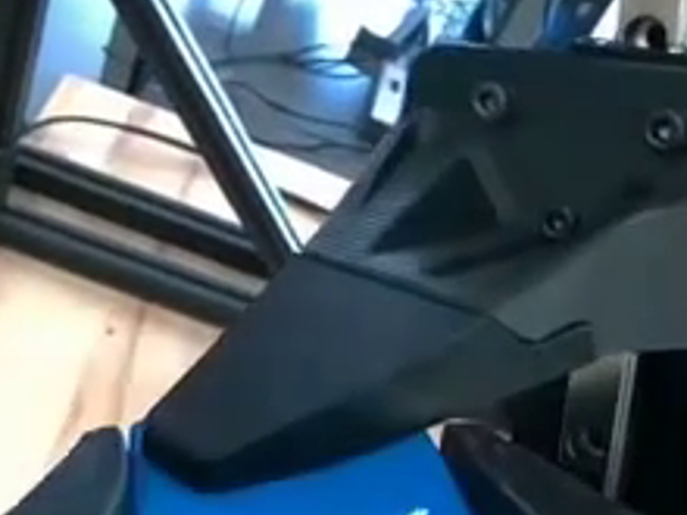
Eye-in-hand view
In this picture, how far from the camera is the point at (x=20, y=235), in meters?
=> About 0.587 m.
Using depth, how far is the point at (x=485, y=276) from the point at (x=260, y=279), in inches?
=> About 20.7 in.
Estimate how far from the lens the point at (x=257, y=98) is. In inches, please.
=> About 84.7 in.
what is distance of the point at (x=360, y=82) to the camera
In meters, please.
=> About 2.329 m.
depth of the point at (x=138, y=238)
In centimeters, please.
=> About 63.1 cm.
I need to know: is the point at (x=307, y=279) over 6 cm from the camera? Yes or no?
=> Yes.
